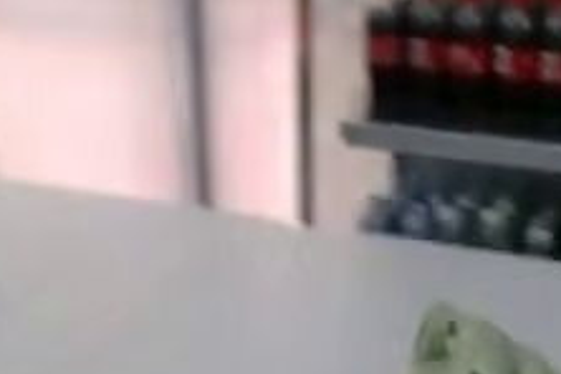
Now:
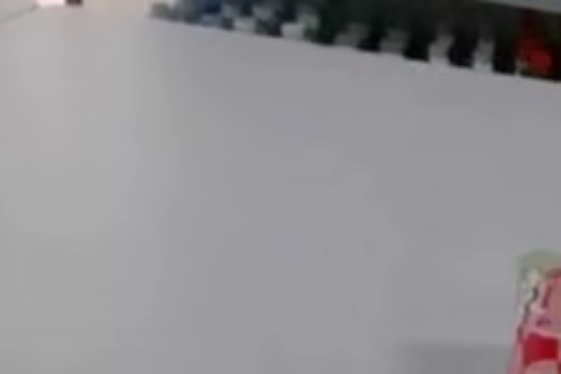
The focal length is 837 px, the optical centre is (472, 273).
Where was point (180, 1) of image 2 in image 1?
[392, 192]
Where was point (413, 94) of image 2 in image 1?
out of view
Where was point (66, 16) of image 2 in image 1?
[312, 233]
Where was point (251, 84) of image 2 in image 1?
[464, 295]
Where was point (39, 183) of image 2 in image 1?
out of view
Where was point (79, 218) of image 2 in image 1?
out of view
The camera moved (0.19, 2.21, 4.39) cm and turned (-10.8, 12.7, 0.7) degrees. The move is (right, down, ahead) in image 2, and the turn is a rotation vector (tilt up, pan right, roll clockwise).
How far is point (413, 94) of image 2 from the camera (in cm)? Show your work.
Same point in image 1: out of view, so can't triangulate
Depth by eye ≈ 50.2 cm
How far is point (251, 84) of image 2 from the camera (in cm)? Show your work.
Same point in image 1: (464, 295)
Lens distortion: small
With the camera's turn undone = (464, 295) rotated by (10.8, -12.7, -0.7) degrees = (272, 135)
Parallax in y = 135 - 84 = 51 px
Pixels from centre = 135 - 273 = -138 px
Depth = (focal length * move down - pixels from centre * move ahead) / parallax = (837 * 2.21 - (-138) * 4.39) / 51 = (1849.77 - (-605.82)) / 51 = 2455.59 / 51 = 48.1 cm
